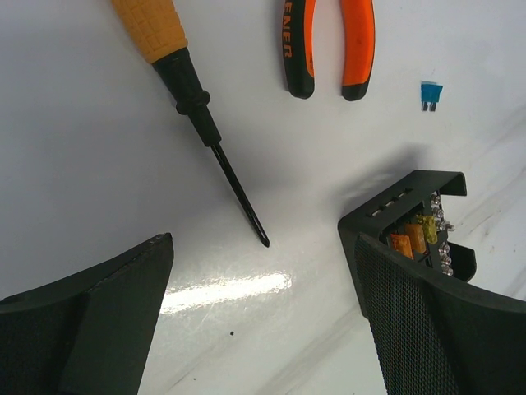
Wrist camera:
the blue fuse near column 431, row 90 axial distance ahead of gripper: 121mm
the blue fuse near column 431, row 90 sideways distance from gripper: 125mm to the right
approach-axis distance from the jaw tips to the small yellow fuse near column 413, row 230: 27mm
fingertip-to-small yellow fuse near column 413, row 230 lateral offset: 97mm to the right
